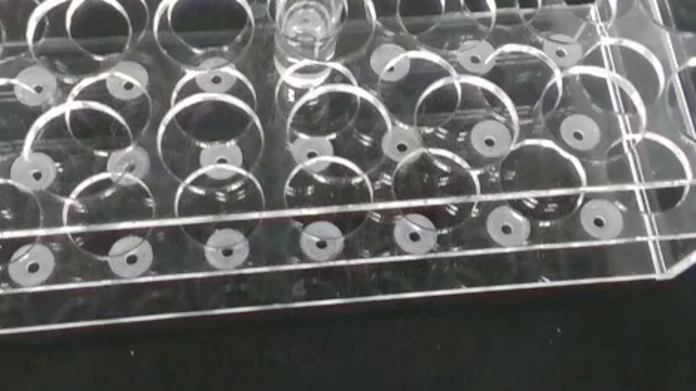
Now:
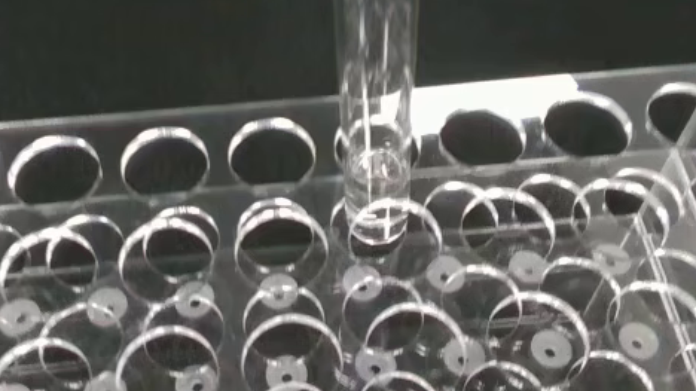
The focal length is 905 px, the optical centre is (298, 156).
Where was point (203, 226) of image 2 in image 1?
[129, 1]
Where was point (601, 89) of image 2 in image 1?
out of view
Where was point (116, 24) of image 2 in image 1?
out of view
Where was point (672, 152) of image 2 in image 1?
out of view
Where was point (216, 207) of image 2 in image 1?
out of view
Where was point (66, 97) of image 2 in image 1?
out of view
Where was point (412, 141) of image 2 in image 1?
out of view
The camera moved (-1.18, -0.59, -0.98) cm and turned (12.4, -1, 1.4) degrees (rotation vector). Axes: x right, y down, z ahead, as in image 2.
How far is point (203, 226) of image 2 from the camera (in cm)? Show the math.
Same point in image 1: (129, 1)
Lens distortion: small
With the camera's turn undone = (129, 1) rotated by (-12.4, 1, -1.4) degrees = (146, 202)
Parallax in x = 146 - 203 = -57 px
Pixels from centre = 146 - 298 = -152 px
Depth = (focal length * move right - pixels from centre * move ahead) / parallax = (905 * (-1.18) - (-152) * (-0.98)) / (-57) = (-1067.9 - 148.96) / (-57) = -1216.86 / (-57) = 21.3 cm
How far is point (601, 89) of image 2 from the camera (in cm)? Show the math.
Same point in image 1: out of view, so can't triangulate
Depth by eye: about 21.1 cm
